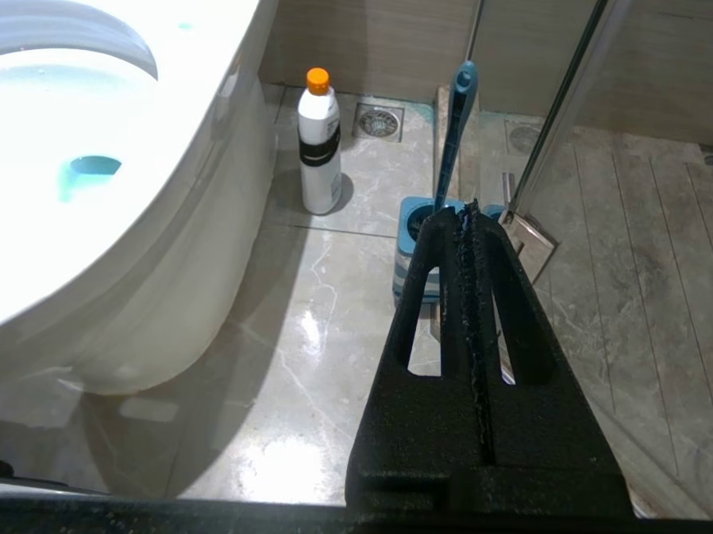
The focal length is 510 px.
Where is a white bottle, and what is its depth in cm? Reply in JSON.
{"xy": [317, 104], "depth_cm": 67.6}
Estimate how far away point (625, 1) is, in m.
0.337
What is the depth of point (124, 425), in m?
0.630
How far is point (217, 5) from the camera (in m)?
0.515
